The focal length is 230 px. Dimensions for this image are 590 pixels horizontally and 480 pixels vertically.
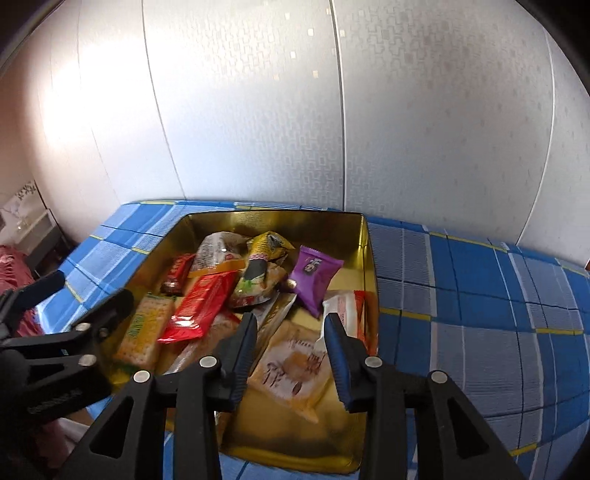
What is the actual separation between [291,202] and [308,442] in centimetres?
44.2

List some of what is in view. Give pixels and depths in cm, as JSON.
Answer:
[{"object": "purple packet", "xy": [315, 273], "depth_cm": 24.9}, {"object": "beige pastry pouch", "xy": [291, 369], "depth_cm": 18.0}, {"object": "yellow packet", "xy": [267, 245], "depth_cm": 28.1}]

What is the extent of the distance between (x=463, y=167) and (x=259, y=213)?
36.0 cm

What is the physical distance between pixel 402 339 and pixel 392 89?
1.190 ft

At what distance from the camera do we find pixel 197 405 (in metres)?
0.052

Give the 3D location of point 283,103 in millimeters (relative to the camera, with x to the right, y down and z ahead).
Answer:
(-14, -284, 348)

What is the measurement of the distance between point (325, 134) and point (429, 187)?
0.212 m

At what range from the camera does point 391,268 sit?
29.3 cm

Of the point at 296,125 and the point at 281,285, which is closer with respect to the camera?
the point at 281,285

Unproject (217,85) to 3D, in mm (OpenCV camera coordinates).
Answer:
(-157, -361, 357)

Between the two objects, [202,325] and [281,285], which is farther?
[281,285]

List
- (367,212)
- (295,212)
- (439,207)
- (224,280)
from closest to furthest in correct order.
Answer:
(224,280)
(295,212)
(439,207)
(367,212)

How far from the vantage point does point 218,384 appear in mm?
67

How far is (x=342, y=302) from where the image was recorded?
226 millimetres

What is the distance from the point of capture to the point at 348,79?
0.921 feet

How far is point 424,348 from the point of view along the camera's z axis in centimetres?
19.9

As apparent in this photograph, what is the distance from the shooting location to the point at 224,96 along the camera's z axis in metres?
0.372

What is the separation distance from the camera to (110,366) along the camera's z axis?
184 millimetres
